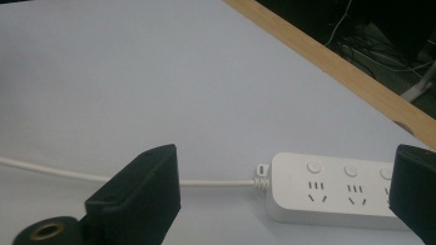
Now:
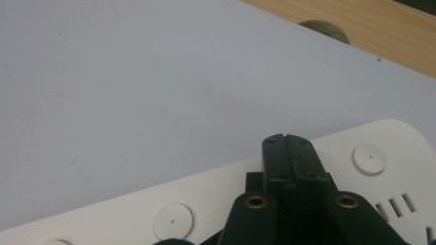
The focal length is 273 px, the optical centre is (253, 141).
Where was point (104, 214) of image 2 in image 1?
[327, 160]
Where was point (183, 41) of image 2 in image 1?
[338, 112]
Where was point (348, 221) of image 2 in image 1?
on the gripper
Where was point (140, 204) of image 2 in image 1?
[338, 161]
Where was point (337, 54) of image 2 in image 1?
[409, 140]
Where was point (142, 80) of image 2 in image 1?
[320, 122]
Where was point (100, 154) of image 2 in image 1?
[304, 145]
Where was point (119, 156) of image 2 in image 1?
[311, 148]
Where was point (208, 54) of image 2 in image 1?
[349, 121]
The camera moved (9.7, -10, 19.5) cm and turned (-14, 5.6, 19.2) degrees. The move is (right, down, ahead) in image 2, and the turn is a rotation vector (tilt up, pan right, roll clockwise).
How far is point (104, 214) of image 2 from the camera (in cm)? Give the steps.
In image 1: (327, 160)
Lens distortion: small
Without the rotation = (327, 160) rotated by (14, -5.6, -19.2) degrees = (292, 73)
Shift in x = 292 - 104 = 188 px
Pixels from centre = 292 - 253 = 39 px
Depth = (focal length * move right - pixels from centre * move ahead) / shift = (273 * 9.7 - 39 * 19.5) / 188 = (2648.1 - 760.5) / 188 = 1887.6 / 188 = 10.0 cm
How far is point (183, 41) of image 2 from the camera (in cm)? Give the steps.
In image 1: (338, 112)
Lens distortion: small
Without the rotation = (338, 112) rotated by (14, -5.6, -19.2) degrees = (288, 20)
Shift in x = 288 - 183 = 105 px
Pixels from centre = 288 - 253 = 35 px
Depth = (focal length * move right - pixels from centre * move ahead) / shift = (273 * 9.7 - 35 * 19.5) / 105 = (2648.1 - 682.5) / 105 = 1965.6 / 105 = 18.7 cm
